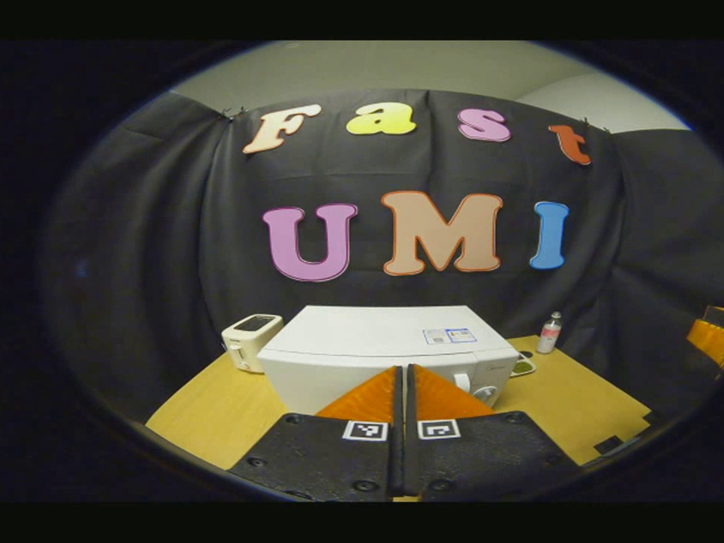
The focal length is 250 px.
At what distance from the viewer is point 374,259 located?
0.69 metres

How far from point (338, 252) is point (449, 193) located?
1.229 ft

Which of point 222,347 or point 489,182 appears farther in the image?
point 222,347

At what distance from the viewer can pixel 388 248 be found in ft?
2.22

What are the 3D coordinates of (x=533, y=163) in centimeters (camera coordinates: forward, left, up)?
(55.5, -53.2, 41.0)

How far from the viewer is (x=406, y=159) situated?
62.6 centimetres

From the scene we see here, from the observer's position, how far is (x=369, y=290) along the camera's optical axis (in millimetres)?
705

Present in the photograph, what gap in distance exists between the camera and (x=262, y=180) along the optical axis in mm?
681

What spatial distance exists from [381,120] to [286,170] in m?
0.34

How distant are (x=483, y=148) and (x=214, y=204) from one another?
91.4 cm

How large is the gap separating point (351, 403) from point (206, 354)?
3.155ft

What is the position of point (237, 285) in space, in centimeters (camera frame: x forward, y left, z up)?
(75.2, 43.4, -5.1)

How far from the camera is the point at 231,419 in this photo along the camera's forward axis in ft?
1.12

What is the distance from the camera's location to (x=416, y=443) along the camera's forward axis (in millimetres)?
59

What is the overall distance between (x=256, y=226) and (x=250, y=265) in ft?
0.47

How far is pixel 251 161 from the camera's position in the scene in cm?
66.8

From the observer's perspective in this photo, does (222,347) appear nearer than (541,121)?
No

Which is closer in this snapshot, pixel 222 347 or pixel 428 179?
pixel 428 179

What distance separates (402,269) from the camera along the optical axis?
68.2cm

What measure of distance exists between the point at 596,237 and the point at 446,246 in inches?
19.71

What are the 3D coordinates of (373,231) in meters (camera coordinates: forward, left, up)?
(0.670, -0.031, 0.129)
